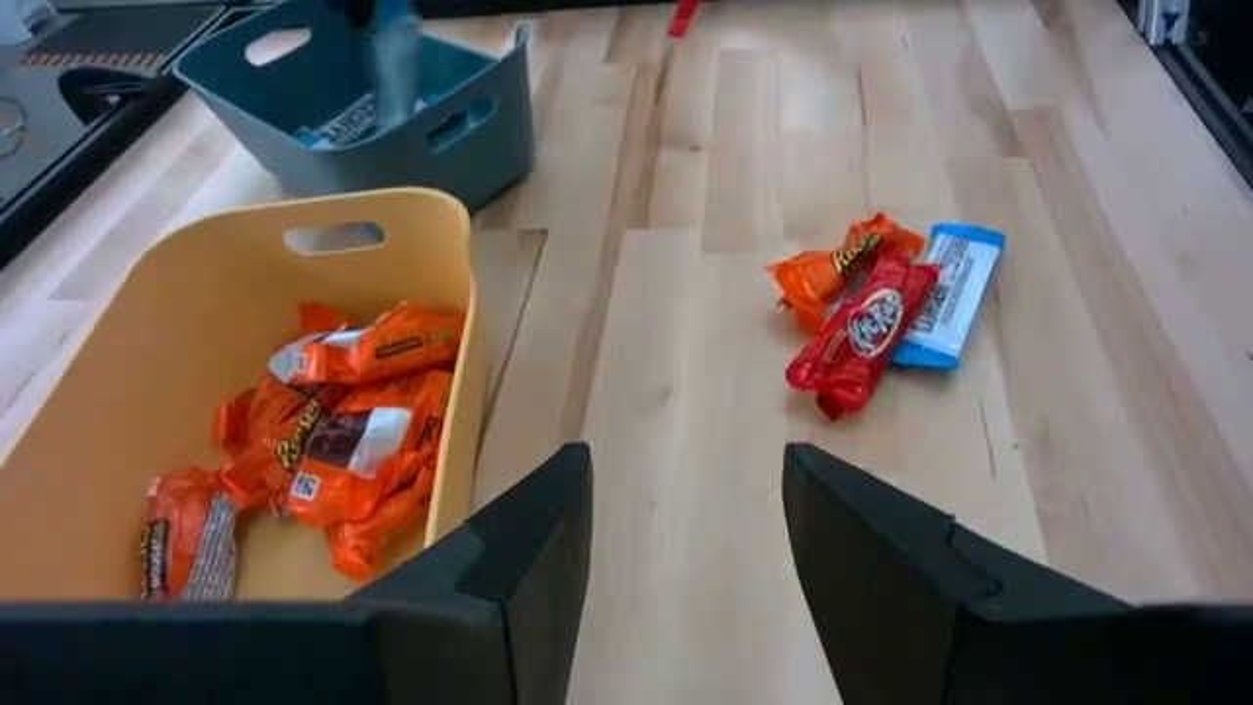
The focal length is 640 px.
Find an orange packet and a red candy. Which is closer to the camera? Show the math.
Orange packet: pixel (372, 447), depth ≈ 23.4 cm
Red candy: pixel (836, 369), depth ≈ 26.7 cm
Compare the depths: 23.4 < 26.7
Closer to the camera: orange packet
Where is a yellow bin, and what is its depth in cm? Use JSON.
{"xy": [198, 320], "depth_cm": 27.9}
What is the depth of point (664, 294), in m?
0.322
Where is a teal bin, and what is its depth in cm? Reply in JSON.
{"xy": [459, 149], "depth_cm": 33.8}
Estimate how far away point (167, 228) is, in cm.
41.1
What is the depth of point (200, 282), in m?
0.279
